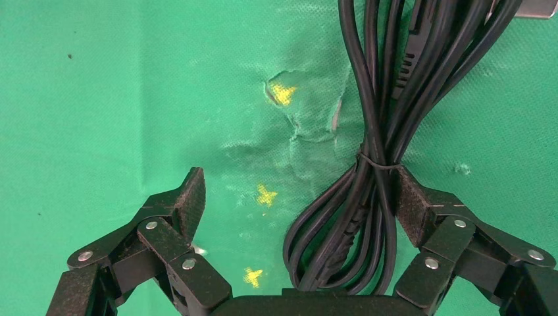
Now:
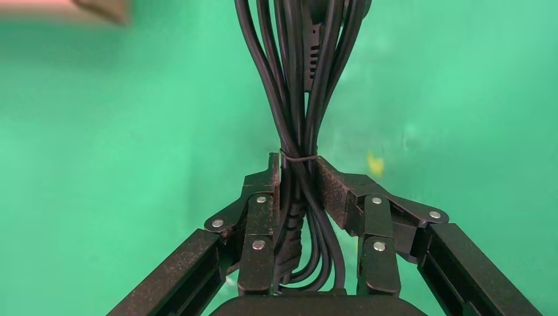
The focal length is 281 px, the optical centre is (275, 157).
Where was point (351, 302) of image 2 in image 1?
on the gripper
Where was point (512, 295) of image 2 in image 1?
on the gripper
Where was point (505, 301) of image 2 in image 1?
on the gripper
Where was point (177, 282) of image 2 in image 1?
on the gripper
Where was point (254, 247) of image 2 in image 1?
on the gripper
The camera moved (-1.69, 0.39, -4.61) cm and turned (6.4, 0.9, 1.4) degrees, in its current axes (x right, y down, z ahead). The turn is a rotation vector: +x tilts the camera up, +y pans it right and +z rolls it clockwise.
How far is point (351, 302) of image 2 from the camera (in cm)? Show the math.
In image 1: it moves with the camera, so can't triangulate
Depth by eye ≈ 7.0 cm
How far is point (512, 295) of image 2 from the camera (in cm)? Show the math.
In image 1: it moves with the camera, so can't triangulate
Depth by eye ≈ 7.6 cm
